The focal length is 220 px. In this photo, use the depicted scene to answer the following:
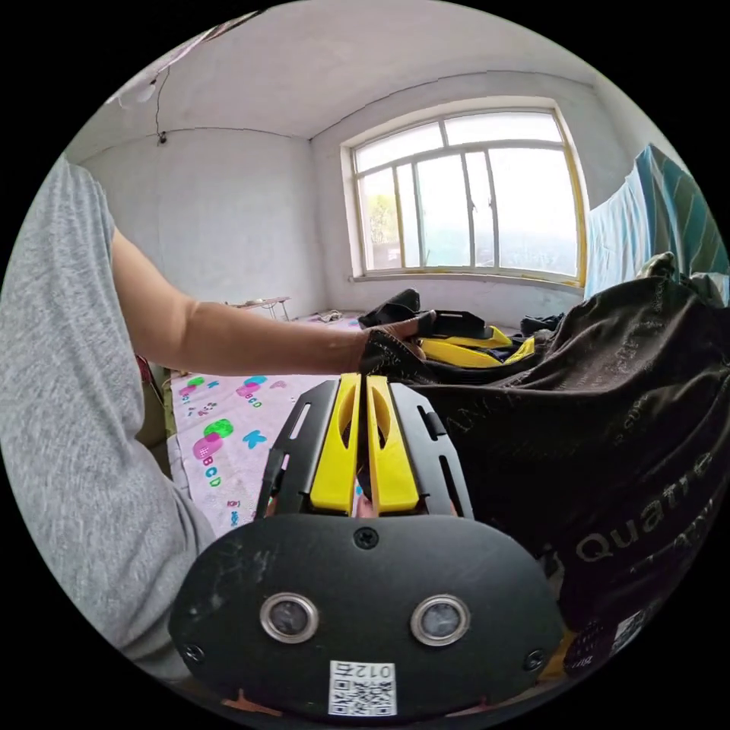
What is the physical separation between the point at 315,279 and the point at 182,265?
2330mm

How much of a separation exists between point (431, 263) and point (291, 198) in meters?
2.57

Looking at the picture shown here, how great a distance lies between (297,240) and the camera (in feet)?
10.57

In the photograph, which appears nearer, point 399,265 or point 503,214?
point 503,214

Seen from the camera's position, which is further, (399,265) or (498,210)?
(399,265)

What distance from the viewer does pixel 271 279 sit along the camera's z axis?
3.16m

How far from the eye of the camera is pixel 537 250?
199.1 cm

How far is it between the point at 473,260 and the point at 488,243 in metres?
0.33

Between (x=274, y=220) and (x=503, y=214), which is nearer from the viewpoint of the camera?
(x=503, y=214)

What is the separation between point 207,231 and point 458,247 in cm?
351.4

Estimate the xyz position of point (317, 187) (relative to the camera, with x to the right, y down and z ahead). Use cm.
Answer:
(-78.6, -334.7, 297.5)

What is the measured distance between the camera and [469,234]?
237.5 cm

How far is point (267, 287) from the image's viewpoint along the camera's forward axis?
314.8 cm

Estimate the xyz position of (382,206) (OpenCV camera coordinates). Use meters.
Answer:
(0.335, -2.662, 2.824)

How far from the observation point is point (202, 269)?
2277mm

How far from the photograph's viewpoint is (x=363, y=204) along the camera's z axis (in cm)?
297.2

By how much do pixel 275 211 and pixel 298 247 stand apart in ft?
2.47

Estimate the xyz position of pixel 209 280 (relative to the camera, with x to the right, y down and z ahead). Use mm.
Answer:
(-2129, -1299, 2417)

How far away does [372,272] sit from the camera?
3533 millimetres

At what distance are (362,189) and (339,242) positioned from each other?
102.7 cm

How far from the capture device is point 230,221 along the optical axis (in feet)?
7.45
